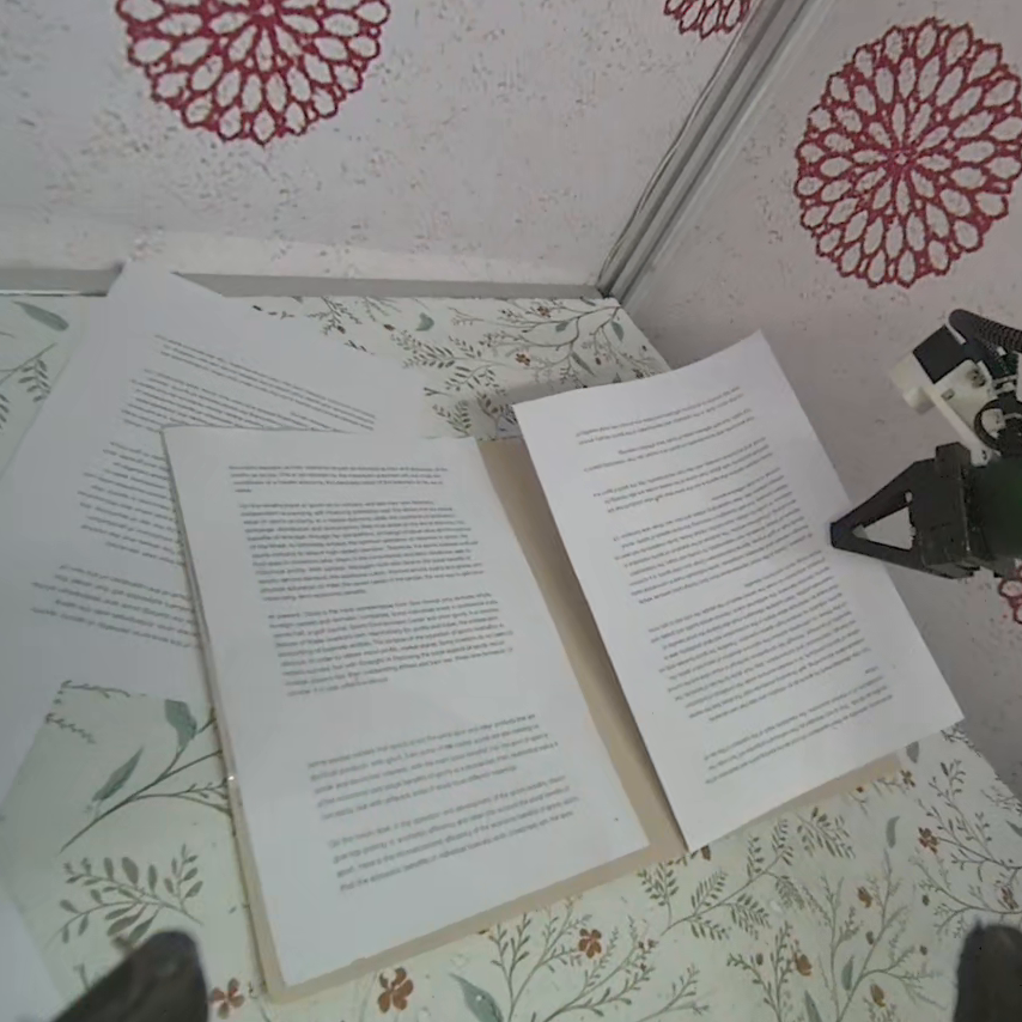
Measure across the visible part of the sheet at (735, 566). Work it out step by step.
Actual size ≈ 29.5 cm
Opposite edges: (657, 376), (824, 781)
Size in pixels = √((824 − 657)² + (781 − 376)²) = 438 px
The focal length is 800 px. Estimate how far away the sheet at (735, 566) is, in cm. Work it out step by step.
Depth = focal length × actual size ÷ size in pixels = 800 × 29.5 ÷ 438 = 53.9 cm
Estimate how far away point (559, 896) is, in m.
0.42
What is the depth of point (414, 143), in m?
0.64
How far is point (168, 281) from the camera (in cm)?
54.6
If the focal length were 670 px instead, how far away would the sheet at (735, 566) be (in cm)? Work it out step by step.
Depth = focal length × actual size ÷ size in pixels = 670 × 29.5 ÷ 438 = 45.1 cm
